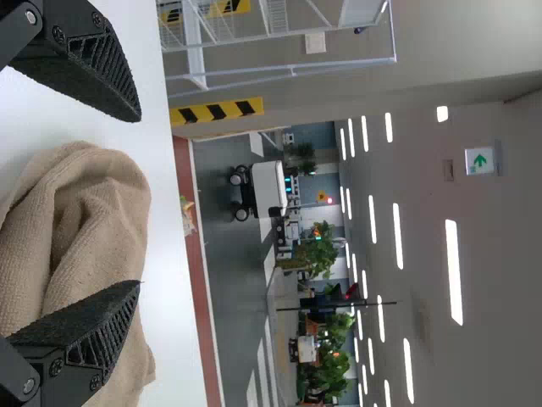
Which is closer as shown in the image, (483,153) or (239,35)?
(239,35)

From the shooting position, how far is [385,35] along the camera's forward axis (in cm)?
196.8

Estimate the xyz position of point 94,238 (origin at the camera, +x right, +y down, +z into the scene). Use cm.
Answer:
(-13.5, 2.9, 25.3)

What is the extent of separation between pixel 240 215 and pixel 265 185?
2.190 ft

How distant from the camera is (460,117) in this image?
3477 mm

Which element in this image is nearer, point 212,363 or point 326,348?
point 212,363

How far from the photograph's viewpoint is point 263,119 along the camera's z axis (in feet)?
8.00

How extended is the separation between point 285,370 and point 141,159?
27.490ft

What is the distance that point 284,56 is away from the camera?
206.6 cm

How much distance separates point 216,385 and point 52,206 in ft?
11.03

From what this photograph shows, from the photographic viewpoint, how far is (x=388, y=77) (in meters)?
1.99

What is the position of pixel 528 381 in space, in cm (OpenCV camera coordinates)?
(215.4, 151.3, 276.1)

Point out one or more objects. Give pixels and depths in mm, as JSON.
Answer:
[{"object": "towel", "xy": [93, 220], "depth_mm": 256}]

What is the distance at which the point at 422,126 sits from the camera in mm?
4612

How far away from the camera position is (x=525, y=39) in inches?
74.08

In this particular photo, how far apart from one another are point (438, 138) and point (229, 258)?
297.4 cm

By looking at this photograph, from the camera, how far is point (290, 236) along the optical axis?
364.10 inches

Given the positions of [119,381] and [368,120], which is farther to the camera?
[368,120]
